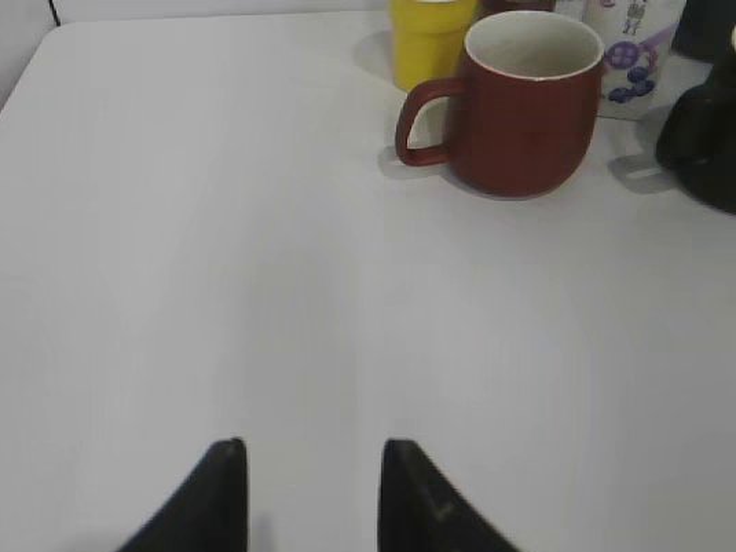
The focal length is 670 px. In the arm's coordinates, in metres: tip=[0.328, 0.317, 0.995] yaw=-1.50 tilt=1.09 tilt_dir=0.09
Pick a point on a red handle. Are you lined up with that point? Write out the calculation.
Red handle: pixel (431, 90)
Where the gripper would land, going straight down: below the picture
Offset right in the picture ≈ 0.070 m
Offset up in the picture ≈ 0.306 m
Picture right, in the arm's axes = (cos(yaw), sin(yaw)) = (cos(-1.50), sin(-1.50)) = (0.071, -0.997)
Picture up, in the arm's axes = (-sin(yaw), cos(yaw)) = (0.997, 0.071)
Move = offset right × picture right + offset up × picture up = 0.070 × (0.071, -0.997) + 0.306 × (0.997, 0.071) = (0.310, -0.048) m
Goal = tip + move = (0.328, 0.317) + (0.310, -0.048) = (0.638, 0.269) m
Distance to move = √(0.310² + (-0.048)²) = 0.314 m
Lined up (within 0.02 m)? 0.314 ≥ 0.02, so no
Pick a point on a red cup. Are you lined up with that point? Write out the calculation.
Red cup: pixel (526, 90)
Where the gripper would land, going straight down: below the picture
Offset right in the picture ≈ 0.115 m
Offset up in the picture ≈ 0.278 m
Picture right, in the arm's axes = (cos(yaw), sin(yaw)) = (cos(-1.50), sin(-1.50)) = (0.071, -0.997)
Picture up, in the arm's axes = (-sin(yaw), cos(yaw)) = (0.997, 0.071)
Move = offset right × picture right + offset up × picture up = 0.115 × (0.071, -0.997) + 0.278 × (0.997, 0.071) = (0.285, -0.095) m
Goal = tip + move = (0.328, 0.317) + (0.285, -0.095) = (0.613, 0.222) m
Distance to move = √(0.285² + (-0.095)²) = 0.300 m
Lined up (within 0.02 m)? 0.300 ≥ 0.02, so no
